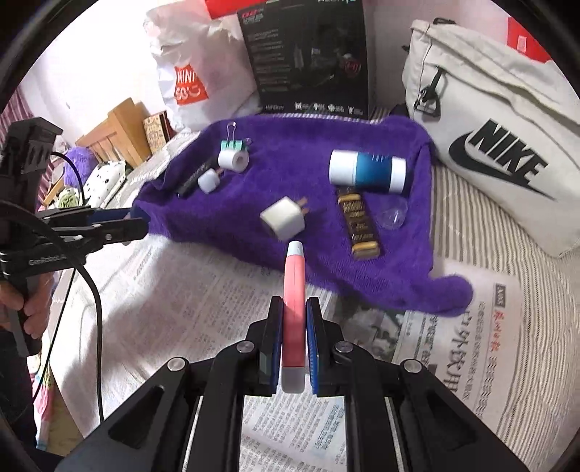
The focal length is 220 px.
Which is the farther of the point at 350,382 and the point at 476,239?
the point at 476,239

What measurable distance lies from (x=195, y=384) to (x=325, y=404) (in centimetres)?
10.1

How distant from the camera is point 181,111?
0.353 metres

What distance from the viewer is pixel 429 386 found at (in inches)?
2.06

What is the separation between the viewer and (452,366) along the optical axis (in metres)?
0.116

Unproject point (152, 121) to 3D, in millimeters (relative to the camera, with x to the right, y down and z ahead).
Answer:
(-544, -479, 620)

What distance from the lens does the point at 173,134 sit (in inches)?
26.66

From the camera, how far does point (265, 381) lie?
0.064 m

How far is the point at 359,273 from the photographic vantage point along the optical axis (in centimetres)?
13.7

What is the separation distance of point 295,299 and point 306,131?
0.250 meters

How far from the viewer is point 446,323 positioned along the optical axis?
13.5 cm

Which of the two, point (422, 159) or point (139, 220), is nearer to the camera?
point (139, 220)

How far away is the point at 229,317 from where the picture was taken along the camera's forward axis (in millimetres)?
172

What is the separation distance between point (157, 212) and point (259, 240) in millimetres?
143

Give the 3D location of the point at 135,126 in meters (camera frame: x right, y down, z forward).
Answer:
(-0.639, -0.484, 0.625)

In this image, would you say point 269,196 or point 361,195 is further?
point 269,196

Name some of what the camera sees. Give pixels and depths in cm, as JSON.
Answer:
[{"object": "wooden headboard", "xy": [120, 134], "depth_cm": 62.0}, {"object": "pink tube", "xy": [294, 290], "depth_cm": 11.8}]

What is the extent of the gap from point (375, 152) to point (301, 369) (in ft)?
0.830
